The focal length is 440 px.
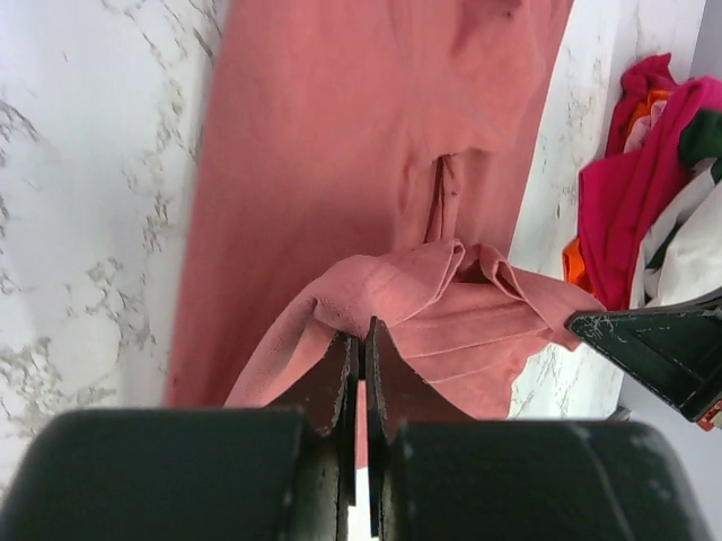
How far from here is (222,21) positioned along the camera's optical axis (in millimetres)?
174

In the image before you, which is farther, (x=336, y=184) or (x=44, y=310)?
(x=336, y=184)

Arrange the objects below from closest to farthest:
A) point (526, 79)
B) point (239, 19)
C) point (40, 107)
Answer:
point (40, 107)
point (239, 19)
point (526, 79)

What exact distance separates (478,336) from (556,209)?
196 mm

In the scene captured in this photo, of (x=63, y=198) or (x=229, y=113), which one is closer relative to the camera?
(x=63, y=198)

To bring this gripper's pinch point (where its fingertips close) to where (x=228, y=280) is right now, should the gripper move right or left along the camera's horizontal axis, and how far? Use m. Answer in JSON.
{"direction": "left", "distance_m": 0.062}

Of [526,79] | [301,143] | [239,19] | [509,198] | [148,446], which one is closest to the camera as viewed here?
[148,446]

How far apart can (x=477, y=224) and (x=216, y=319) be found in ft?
0.596

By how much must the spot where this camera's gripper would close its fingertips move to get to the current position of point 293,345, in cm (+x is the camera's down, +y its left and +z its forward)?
(0.7, 2.4, 0.6)

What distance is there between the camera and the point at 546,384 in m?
0.483

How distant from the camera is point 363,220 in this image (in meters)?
0.240

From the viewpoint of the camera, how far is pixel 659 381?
28.2cm

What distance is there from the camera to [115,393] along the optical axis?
0.607 ft

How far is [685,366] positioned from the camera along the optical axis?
0.905 ft

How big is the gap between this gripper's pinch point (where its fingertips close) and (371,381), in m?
0.058

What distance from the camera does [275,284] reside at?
219mm

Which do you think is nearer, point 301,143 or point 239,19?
point 239,19

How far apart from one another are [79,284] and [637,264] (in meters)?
0.444

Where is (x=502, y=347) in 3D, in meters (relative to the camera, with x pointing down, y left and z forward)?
(0.047, -0.084, 0.273)

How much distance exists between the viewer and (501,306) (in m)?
0.267

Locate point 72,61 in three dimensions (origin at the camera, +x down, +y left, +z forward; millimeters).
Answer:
(-71, 99, 147)

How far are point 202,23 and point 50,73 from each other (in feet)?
0.188

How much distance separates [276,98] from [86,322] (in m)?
0.123

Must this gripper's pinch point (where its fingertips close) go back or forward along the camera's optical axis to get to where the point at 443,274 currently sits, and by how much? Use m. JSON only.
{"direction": "forward", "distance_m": 0.067}

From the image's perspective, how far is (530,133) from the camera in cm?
32.8

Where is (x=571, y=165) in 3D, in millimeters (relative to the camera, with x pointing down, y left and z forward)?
(-95, -181, 389)

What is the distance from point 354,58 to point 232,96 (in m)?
0.068
